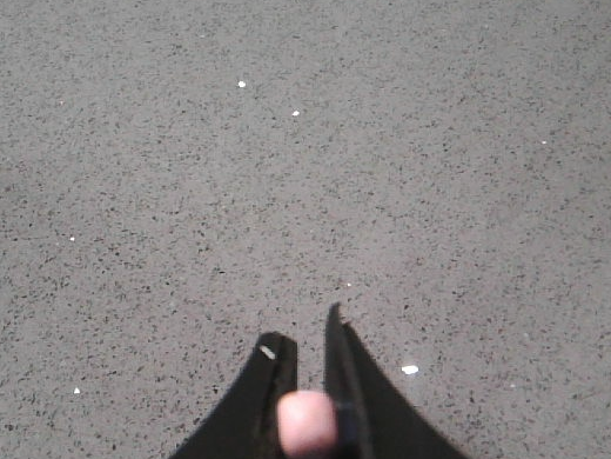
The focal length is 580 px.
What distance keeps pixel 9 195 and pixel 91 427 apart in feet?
0.622

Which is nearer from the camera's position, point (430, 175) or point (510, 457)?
point (510, 457)

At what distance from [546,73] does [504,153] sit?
0.294ft

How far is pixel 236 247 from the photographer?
1.224 feet

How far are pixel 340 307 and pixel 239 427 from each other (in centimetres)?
26.6

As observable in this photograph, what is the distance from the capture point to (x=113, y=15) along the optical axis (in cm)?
52.7

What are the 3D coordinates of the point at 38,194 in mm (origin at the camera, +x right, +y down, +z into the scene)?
(-191, -25, 412)

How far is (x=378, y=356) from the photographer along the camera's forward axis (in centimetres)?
32.4

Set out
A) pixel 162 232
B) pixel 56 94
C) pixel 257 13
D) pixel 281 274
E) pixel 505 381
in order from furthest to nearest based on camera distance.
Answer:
1. pixel 257 13
2. pixel 56 94
3. pixel 162 232
4. pixel 281 274
5. pixel 505 381

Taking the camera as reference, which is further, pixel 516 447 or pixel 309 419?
pixel 516 447

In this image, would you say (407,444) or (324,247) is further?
(324,247)

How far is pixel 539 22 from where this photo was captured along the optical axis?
18.64 inches

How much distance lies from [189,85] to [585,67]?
12.04 inches

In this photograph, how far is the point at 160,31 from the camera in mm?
509

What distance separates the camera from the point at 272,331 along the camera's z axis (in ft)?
1.109

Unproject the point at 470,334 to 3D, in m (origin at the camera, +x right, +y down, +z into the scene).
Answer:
(0.092, 0.059, 0.327)

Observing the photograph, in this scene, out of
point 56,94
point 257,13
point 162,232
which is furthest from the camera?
point 257,13

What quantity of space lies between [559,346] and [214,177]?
0.243 metres

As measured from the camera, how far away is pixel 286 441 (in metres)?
0.094

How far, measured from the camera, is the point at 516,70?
1.459 ft

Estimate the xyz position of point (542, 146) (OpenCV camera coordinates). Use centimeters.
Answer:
(16.2, -5.7, 40.0)

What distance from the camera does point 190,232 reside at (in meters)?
0.383

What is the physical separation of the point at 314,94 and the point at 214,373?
230 mm
